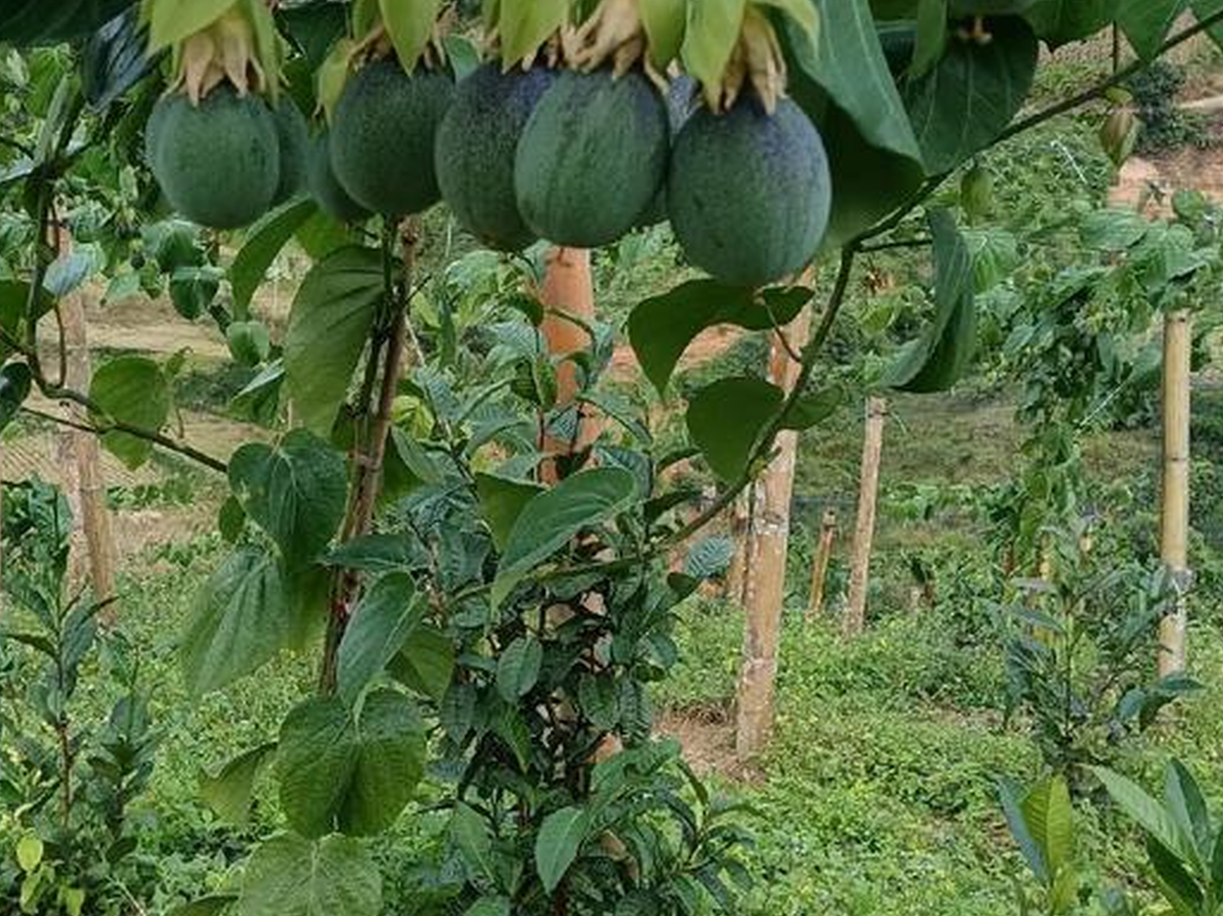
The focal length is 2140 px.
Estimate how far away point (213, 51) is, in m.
0.880
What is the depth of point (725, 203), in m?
0.724
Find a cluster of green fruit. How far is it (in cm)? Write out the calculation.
Position in the image: (518, 115)
Edges: (165, 96), (811, 125)
Span in pixels = sqrt((811 - 165)^2 + (125 - 96)^2) = 647 px
True span ≈ 23.7 cm
Depth = focal length * true span / span in pixels = 2140 * 23.7 / 647 = 78.4 cm
